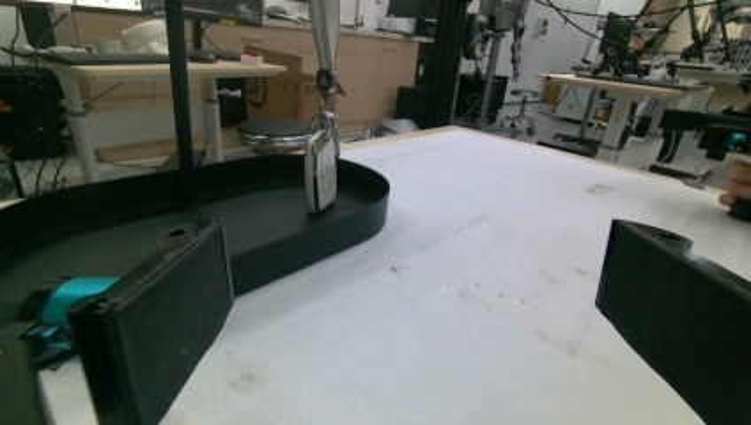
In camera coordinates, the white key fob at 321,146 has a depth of 323 mm.
